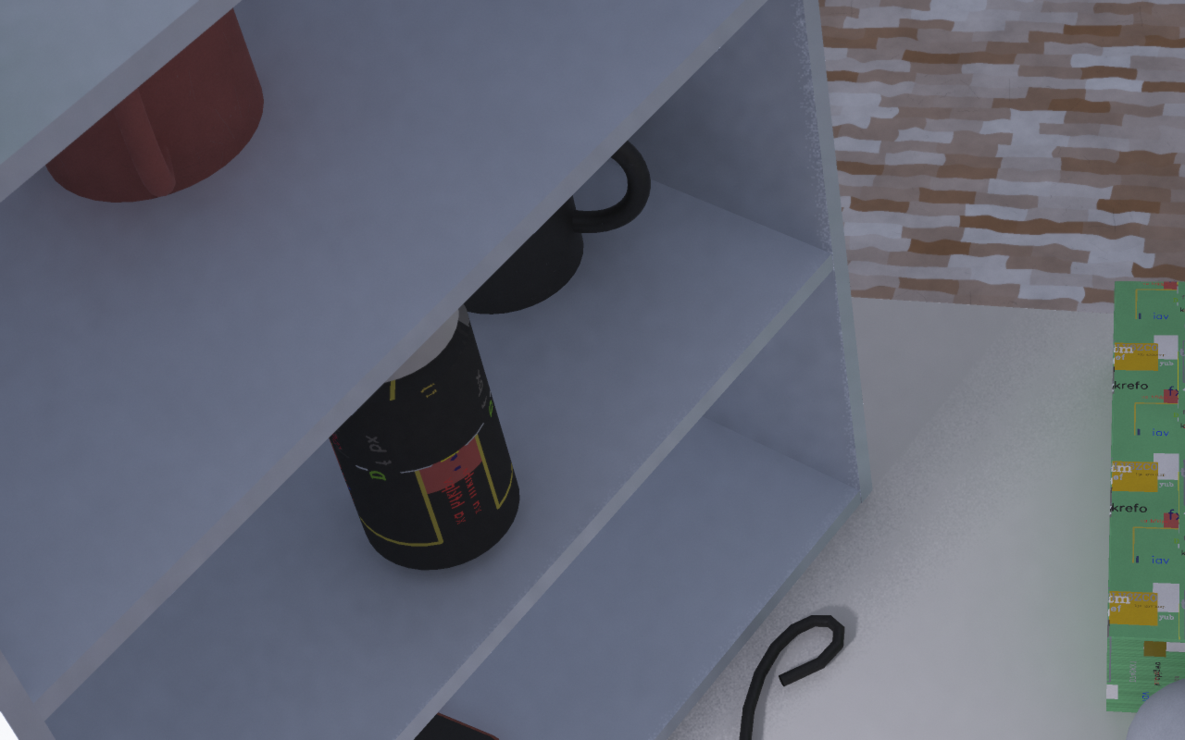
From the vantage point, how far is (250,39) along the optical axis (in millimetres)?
859

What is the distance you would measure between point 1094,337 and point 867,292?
132.6 centimetres

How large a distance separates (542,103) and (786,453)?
13.57 inches

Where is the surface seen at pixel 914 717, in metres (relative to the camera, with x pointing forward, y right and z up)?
(1.000, 0.145, -0.156)

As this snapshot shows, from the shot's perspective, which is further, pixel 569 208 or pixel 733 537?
pixel 733 537

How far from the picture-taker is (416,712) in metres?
0.834

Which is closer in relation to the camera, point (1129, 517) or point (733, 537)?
point (1129, 517)

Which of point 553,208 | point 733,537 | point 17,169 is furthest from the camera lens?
point 733,537

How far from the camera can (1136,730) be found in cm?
92.0

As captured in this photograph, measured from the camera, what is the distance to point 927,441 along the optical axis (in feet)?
3.627

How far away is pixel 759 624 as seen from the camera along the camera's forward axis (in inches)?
41.19

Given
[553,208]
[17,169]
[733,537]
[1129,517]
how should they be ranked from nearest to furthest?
[17,169], [553,208], [1129,517], [733,537]

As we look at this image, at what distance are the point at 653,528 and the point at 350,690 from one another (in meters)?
0.271

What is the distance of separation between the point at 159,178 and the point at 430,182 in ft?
0.312

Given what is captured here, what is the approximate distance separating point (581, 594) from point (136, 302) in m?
0.357

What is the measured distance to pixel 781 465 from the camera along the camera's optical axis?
3.602ft

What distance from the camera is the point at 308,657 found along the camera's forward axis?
86.0 cm

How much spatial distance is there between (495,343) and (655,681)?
0.600 feet

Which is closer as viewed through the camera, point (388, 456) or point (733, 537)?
point (388, 456)

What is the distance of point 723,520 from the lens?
108.1cm

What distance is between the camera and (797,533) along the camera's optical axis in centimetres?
106.8

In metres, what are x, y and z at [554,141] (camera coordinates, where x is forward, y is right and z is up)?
(0.790, -0.014, 0.081)

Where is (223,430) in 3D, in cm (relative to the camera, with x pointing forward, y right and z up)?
(72.1, -12.0, -2.0)
